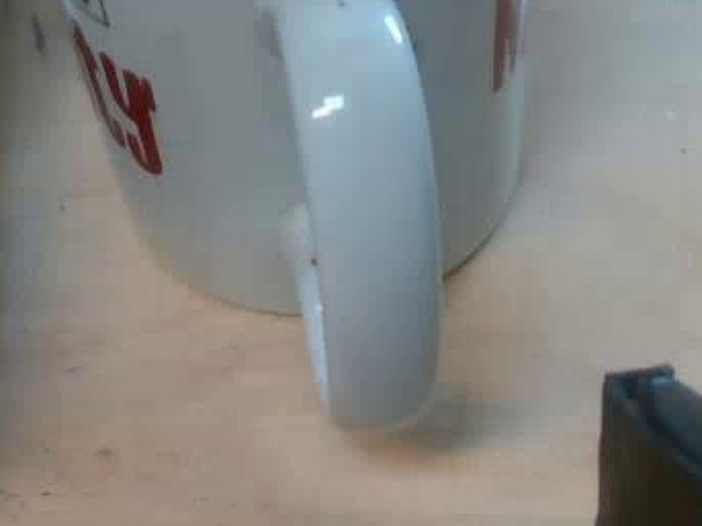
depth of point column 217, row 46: 0.178 meters
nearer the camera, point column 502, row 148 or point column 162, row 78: Point column 162, row 78
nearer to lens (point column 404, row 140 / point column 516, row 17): Point column 404, row 140
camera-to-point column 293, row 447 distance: 0.214 meters
